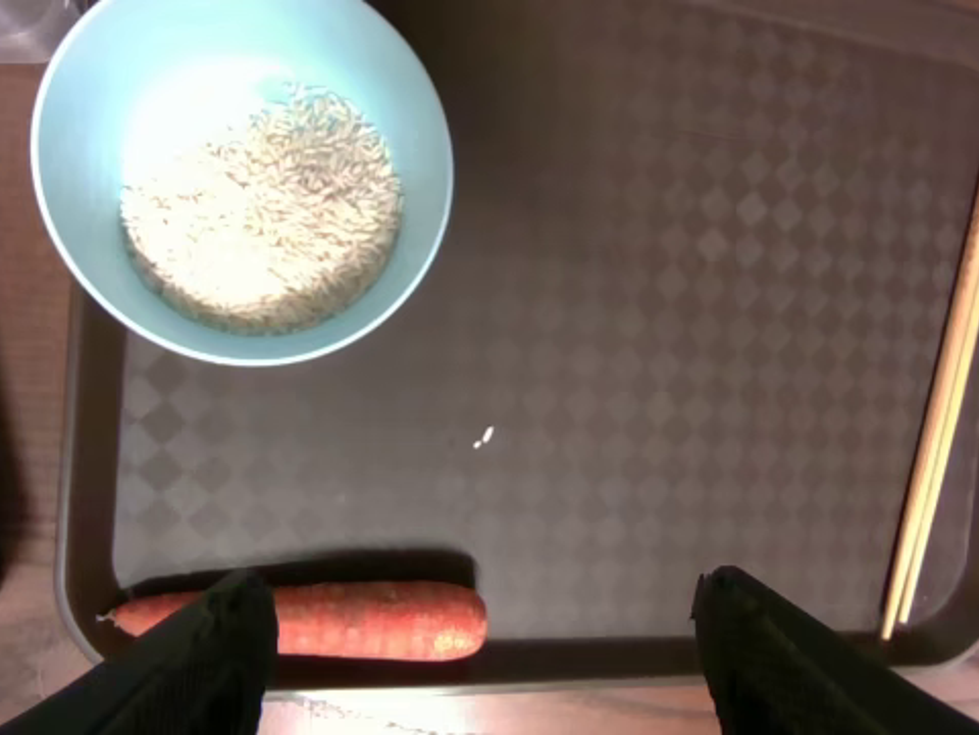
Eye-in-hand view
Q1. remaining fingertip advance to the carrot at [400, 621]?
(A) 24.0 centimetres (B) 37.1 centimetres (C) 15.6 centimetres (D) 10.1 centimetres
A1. (D) 10.1 centimetres

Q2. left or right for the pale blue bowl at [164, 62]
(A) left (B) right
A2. (A) left

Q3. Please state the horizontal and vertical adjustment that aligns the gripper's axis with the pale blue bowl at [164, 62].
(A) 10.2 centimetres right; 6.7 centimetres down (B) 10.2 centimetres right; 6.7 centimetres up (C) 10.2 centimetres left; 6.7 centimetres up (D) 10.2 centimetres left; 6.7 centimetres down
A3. (C) 10.2 centimetres left; 6.7 centimetres up

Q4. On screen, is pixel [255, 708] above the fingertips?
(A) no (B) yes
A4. (A) no

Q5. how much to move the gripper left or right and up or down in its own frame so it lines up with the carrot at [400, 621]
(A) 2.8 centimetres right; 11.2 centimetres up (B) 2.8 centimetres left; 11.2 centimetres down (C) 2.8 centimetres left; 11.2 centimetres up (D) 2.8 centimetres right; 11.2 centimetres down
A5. (B) 2.8 centimetres left; 11.2 centimetres down

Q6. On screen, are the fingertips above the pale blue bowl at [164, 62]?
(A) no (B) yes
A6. (A) no

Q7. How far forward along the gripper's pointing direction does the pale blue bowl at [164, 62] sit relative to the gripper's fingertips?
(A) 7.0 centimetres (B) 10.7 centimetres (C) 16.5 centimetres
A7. (C) 16.5 centimetres

